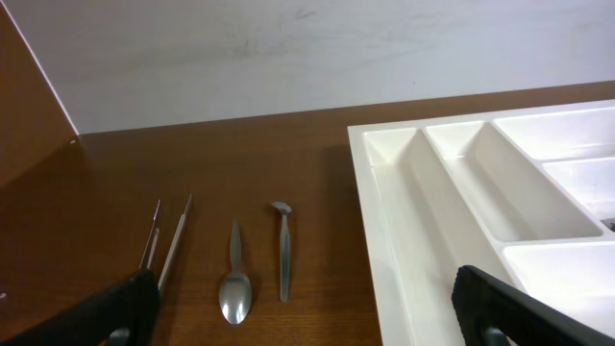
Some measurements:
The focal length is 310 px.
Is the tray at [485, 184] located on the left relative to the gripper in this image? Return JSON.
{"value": false}
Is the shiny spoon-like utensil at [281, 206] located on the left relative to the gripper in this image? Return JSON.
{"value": true}
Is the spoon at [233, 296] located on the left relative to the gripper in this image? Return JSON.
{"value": true}
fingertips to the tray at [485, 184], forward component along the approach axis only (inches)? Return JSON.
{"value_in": 10.1}
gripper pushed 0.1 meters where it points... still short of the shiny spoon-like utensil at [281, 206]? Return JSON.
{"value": true}
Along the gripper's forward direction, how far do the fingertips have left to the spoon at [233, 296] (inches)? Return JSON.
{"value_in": 4.6}
